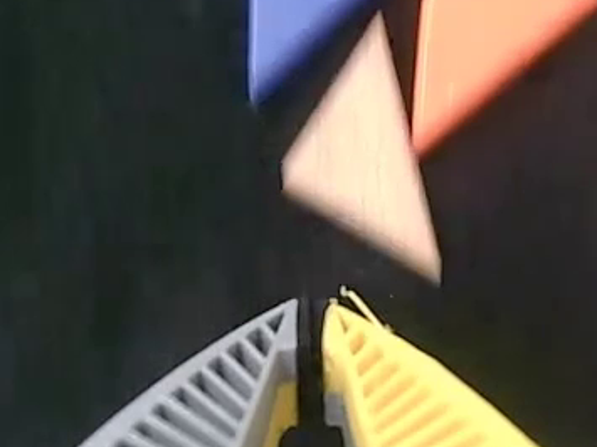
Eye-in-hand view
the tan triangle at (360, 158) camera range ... 5.9 inches.
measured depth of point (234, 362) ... 4.5 inches.
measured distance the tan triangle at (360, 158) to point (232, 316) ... 1.6 inches.
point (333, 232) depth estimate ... 5.9 inches.
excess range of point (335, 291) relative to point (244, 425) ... 1.9 inches.
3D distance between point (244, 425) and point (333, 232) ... 2.2 inches.
